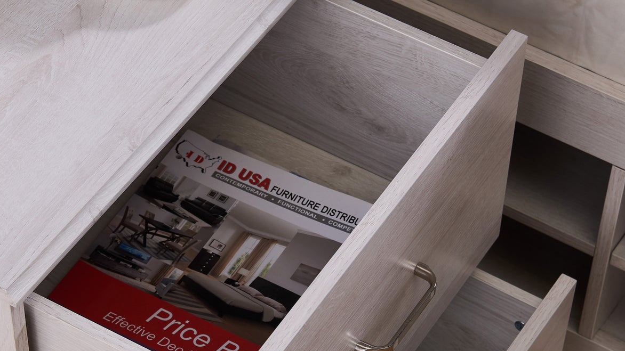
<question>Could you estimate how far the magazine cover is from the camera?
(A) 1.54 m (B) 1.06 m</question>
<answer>(A) 1.54 m</answer>
